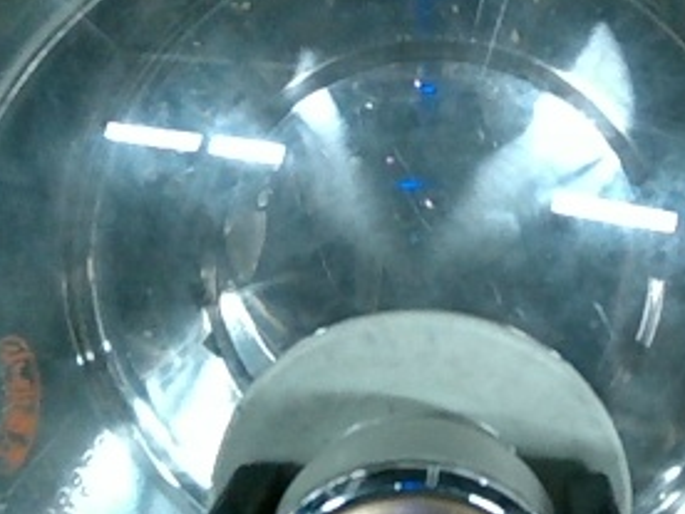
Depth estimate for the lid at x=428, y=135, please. 20.9 cm
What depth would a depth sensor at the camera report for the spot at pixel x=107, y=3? 18.3 cm
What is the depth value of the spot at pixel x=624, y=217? 20.6 cm
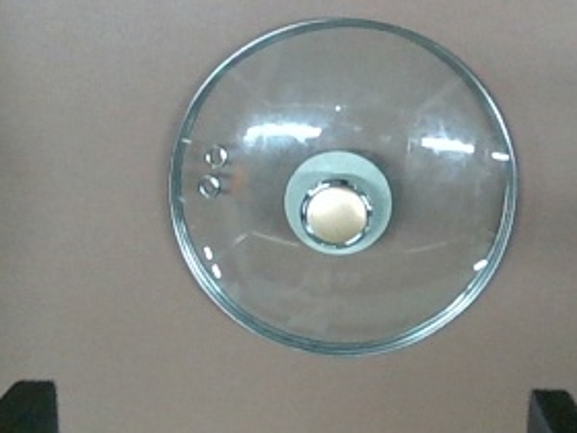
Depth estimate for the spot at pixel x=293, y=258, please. 57.8 cm
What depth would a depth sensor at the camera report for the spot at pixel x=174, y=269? 58.8 cm
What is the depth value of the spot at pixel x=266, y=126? 55.4 cm
